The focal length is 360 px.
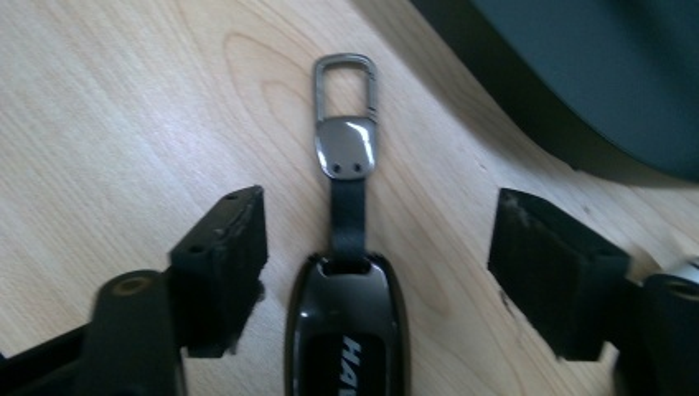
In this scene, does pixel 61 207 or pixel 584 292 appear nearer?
pixel 584 292

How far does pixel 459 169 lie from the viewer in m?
0.125

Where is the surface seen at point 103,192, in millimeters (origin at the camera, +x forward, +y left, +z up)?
(127, 87, 2)

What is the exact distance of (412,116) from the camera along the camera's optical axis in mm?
125

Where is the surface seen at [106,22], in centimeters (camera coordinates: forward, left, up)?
(12.5, 8.5, 6.2)

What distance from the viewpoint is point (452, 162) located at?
0.411ft

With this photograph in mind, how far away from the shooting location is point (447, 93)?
4.90 inches

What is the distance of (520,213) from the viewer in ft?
0.275

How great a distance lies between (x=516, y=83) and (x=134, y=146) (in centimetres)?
12.8

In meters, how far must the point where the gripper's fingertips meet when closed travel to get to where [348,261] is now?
0.017

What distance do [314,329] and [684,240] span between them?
5.25 inches

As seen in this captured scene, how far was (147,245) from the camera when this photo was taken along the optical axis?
0.127 m

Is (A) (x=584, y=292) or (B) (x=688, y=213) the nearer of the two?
(A) (x=584, y=292)

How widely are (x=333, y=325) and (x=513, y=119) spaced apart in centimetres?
9.1

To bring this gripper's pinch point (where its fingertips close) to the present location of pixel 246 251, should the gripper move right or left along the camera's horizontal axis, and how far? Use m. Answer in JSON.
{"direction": "left", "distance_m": 0.032}

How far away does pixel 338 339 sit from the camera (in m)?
0.111

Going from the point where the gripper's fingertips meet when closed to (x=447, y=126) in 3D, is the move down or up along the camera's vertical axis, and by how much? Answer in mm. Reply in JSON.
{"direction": "up", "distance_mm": 31}

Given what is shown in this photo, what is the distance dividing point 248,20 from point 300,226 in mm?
74

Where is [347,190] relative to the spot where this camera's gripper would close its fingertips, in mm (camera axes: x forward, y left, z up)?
(5, 9, 9)

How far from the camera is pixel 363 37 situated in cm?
12.4

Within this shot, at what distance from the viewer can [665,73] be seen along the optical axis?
0.122 meters

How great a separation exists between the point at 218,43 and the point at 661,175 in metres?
0.142

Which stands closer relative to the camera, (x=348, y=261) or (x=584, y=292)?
(x=584, y=292)

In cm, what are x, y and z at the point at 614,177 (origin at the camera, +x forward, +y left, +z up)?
(11.5, -8.6, 0.7)
